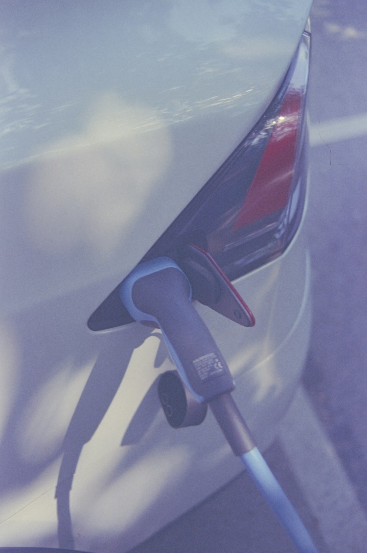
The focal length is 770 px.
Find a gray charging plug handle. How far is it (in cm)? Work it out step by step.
Pixel: (183, 332)
Edges: (151, 273), (218, 394)
Size in the image = sqrt((218 - 151)**2 + (394 - 273)**2) = 138 px
Real size ~ 13.9 cm
Distance = focal length * real size / size in the image = 770 * 13.9 / 138 = 77.6 cm
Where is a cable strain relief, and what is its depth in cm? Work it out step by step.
Pixel: (232, 424)
Edges: (217, 396), (247, 452)
Size in the image = sqrt((247 - 217)**2 + (452 - 396)**2) = 64 px
Real size ~ 6.2 cm
Distance = focal length * real size / size in the image = 770 * 6.2 / 64 = 74.6 cm
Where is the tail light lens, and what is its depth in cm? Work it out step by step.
Pixel: (245, 194)
Edges: (99, 329), (309, 35)
Size in the image = sqrt((309 - 99)**2 + (329 - 35)**2) = 361 px
Real size ~ 39.3 cm
Distance = focal length * real size / size in the image = 770 * 39.3 / 361 = 83.8 cm
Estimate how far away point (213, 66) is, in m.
0.83
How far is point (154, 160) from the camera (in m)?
0.74
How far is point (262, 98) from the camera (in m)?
0.80
